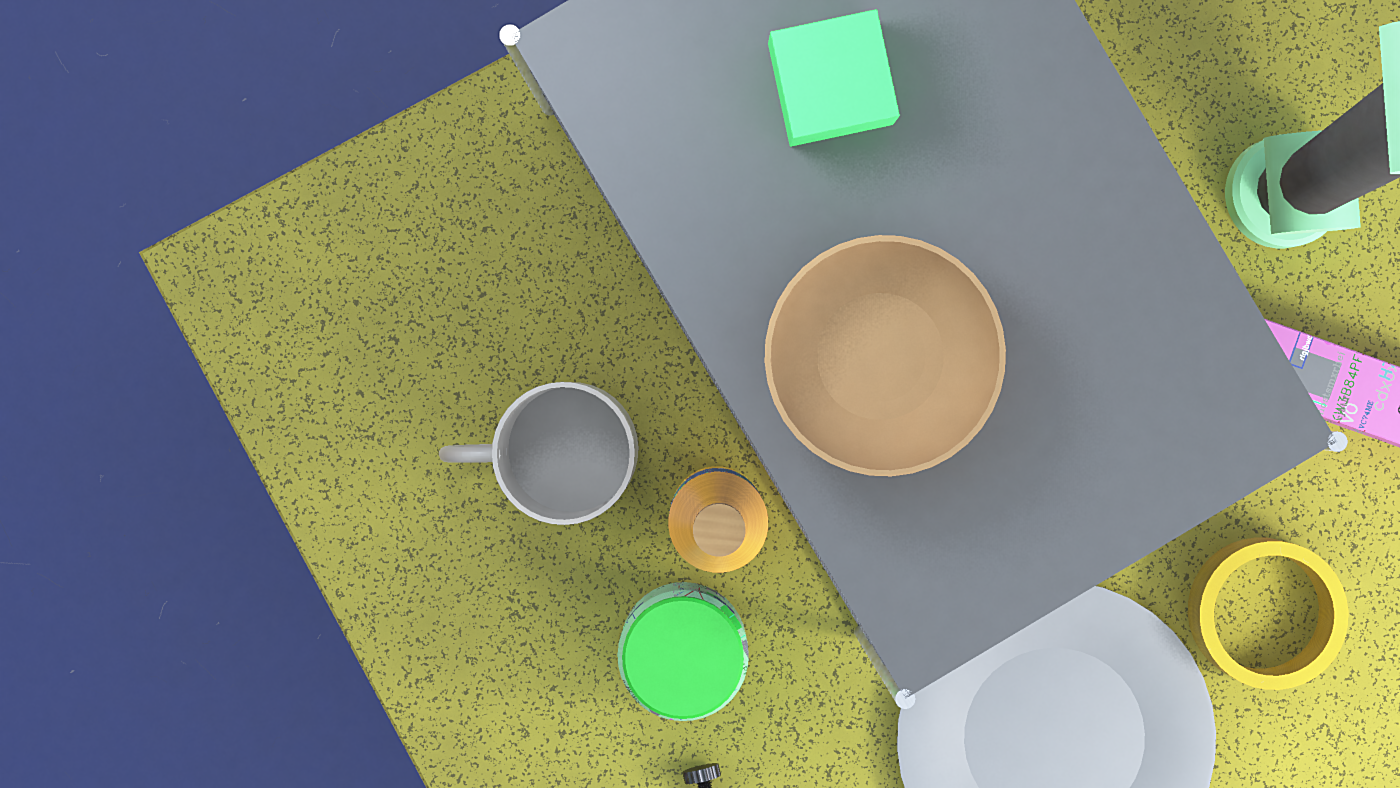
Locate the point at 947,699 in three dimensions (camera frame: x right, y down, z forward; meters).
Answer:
(0.159, 0.196, 1.948)

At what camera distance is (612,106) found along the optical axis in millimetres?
1546

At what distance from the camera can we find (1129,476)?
154.7 cm

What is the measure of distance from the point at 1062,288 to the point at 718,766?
1.721 ft

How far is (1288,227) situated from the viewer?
1.835 metres

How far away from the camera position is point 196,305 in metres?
1.957

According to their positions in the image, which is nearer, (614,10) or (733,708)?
(614,10)

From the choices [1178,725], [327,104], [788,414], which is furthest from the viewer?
[327,104]

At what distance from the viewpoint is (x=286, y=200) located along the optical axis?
1957mm

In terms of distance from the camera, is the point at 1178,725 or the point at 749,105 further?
the point at 1178,725

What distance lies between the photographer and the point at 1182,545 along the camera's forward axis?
1.958 meters

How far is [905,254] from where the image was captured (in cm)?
151.9

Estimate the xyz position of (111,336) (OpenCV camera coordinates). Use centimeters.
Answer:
(-51.3, -5.0, 264.5)

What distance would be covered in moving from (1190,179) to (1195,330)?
1.407 ft

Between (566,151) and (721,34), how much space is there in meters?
0.423

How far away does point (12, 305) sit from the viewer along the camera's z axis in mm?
2645

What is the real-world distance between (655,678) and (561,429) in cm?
18.9
